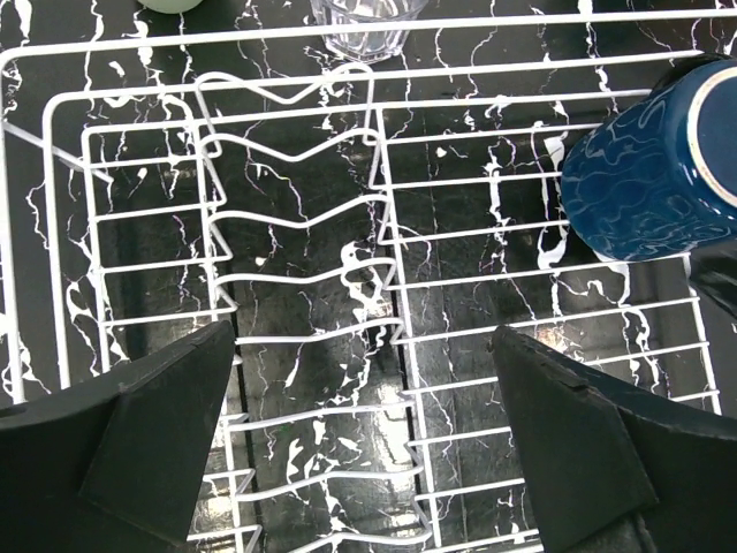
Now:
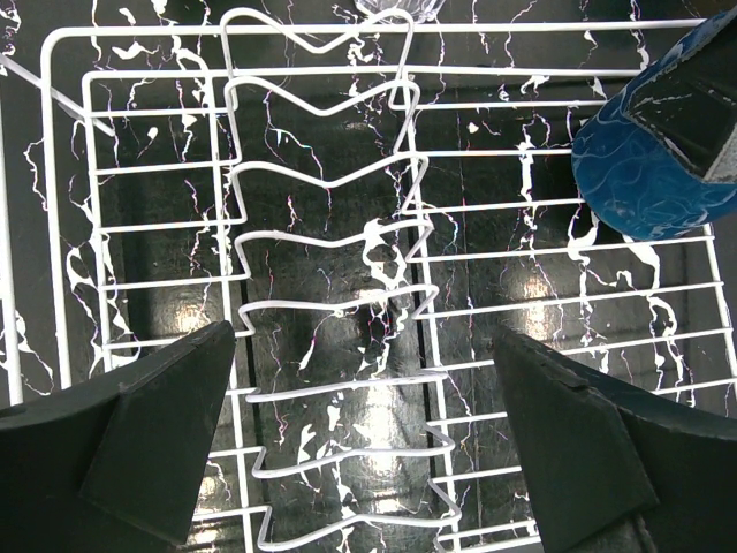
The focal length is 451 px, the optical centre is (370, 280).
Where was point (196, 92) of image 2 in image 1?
[181, 134]
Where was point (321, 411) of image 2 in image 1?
[307, 426]
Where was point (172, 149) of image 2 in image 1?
[160, 187]
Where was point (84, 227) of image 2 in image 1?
[82, 262]
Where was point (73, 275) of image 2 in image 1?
[72, 308]
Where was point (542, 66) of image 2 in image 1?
[505, 91]
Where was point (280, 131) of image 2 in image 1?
[259, 165]
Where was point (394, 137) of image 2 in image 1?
[367, 166]
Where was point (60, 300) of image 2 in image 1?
[61, 331]
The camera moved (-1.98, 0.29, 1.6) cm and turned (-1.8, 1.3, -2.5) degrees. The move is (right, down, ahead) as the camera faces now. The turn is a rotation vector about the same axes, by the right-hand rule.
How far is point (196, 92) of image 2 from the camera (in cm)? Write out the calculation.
Same point in image 1: (181, 134)
Lens distortion: small
Without the rotation = (181, 134) rotated by (1.8, -1.3, 2.5) degrees = (174, 108)
Shift in x = 174 - 196 = -22 px
Pixels from centre = 174 - 370 = -196 px
Depth = (focal length · move right - pixels from centre · move ahead) / shift = (451 · (-1.98) - (-196) · 1.6) / (-22) = (-892.98 - (-313.6)) / (-22) = -579.38 / (-22) = 26.3 cm
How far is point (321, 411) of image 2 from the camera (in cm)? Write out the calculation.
Same point in image 1: (307, 426)
Lens distortion: small
Without the rotation = (307, 426) rotated by (1.8, -1.3, 2.5) degrees = (291, 408)
Shift in x = 291 - 321 = -30 px
Pixels from centre = 291 - 370 = -79 px
Depth = (focal length · move right - pixels from centre · move ahead) / shift = (451 · (-1.98) - (-79) · 1.6) / (-30) = (-892.98 - (-126.4)) / (-30) = -766.58 / (-30) = 25.6 cm
